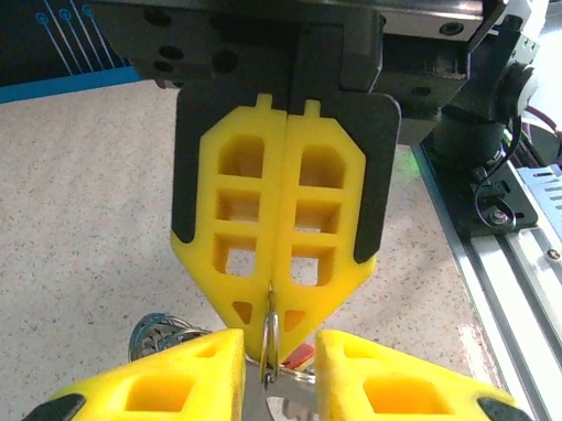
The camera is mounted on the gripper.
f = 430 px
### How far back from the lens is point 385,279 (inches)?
Around 14.4 inches

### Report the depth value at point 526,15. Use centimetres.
Around 30.3 centimetres

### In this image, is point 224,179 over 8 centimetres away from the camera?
Yes

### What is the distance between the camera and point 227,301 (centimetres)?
Around 10.6 centimetres

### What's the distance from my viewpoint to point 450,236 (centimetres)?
Around 38.4 centimetres

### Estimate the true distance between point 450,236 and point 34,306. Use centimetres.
Around 38.5 centimetres

